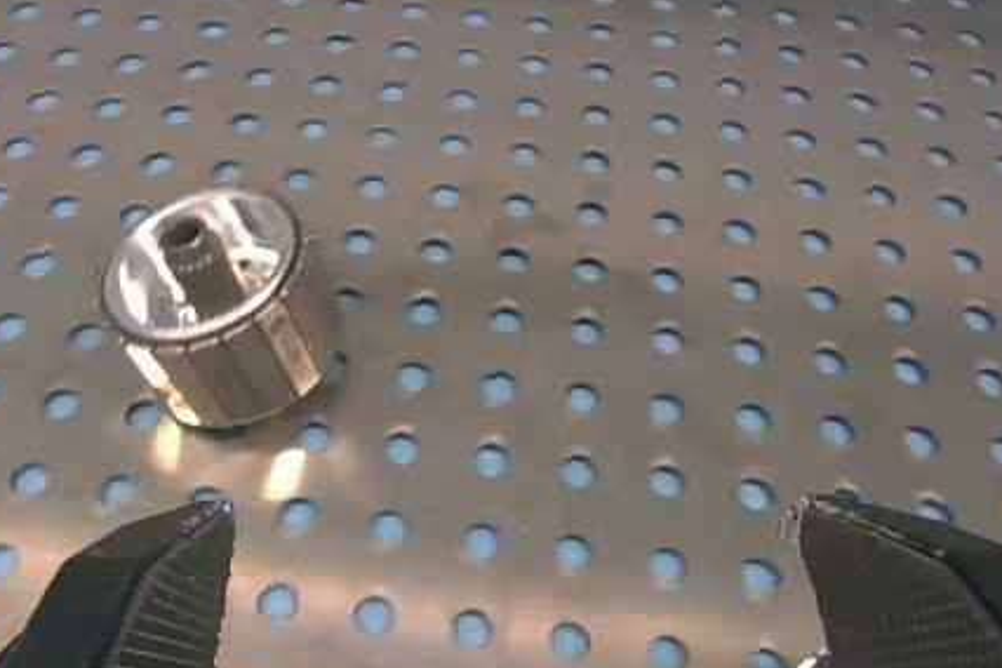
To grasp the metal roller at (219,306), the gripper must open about 3.5 cm.
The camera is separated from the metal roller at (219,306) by 15.0 cm.
